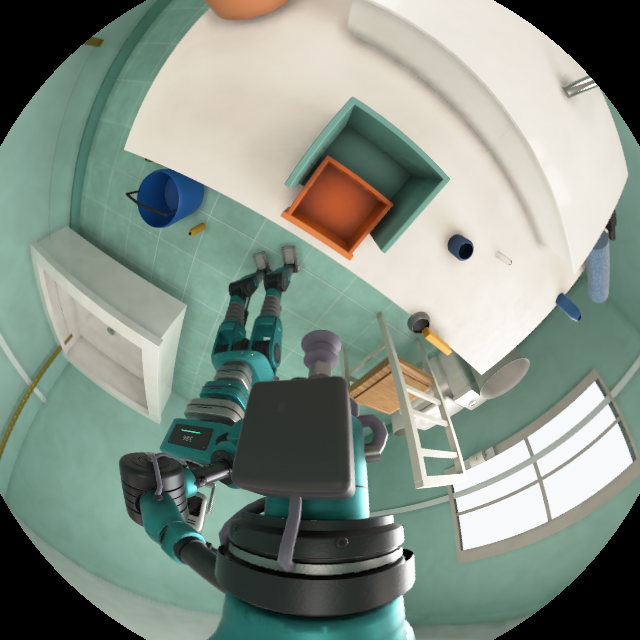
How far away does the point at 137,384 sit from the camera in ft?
6.37

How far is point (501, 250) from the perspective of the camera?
1.392 ft

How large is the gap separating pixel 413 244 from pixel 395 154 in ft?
0.69

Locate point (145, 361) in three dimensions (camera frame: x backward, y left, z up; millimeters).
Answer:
(-1163, 1208, -287)

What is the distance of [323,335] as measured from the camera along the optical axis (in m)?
0.13

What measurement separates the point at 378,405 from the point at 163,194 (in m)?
2.19

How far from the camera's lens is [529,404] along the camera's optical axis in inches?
52.11

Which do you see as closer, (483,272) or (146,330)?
(483,272)

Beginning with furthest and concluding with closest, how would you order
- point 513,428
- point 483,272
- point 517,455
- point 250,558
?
point 513,428 → point 517,455 → point 483,272 → point 250,558

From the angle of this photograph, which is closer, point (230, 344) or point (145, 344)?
point (230, 344)

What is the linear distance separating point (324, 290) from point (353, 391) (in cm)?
74.0

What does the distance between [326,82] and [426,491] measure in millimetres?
3108

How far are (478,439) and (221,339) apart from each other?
8.275ft

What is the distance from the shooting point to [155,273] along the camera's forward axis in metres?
1.46

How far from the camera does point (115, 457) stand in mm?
1400

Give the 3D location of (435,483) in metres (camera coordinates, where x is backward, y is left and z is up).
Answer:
(-0.696, -0.519, -0.735)

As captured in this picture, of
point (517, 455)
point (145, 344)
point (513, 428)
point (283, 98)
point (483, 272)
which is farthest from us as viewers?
point (513, 428)

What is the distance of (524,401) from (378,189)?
241.5cm

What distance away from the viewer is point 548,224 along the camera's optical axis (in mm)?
286

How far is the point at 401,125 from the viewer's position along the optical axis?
0.941 feet

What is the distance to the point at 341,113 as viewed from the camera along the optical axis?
0.19 meters

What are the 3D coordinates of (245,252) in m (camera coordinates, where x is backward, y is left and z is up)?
(-1.380, 0.504, 0.457)
